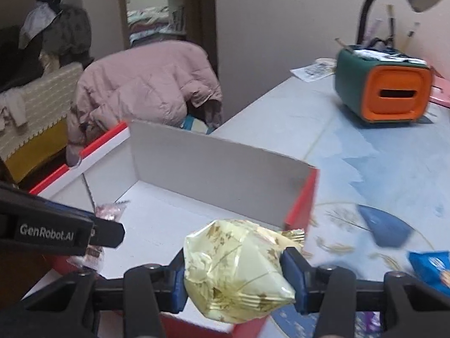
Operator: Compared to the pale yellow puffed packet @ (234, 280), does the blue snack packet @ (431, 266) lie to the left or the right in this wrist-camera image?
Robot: right
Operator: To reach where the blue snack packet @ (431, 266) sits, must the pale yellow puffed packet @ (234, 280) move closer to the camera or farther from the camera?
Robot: farther
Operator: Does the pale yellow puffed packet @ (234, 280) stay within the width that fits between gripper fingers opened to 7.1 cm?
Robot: yes
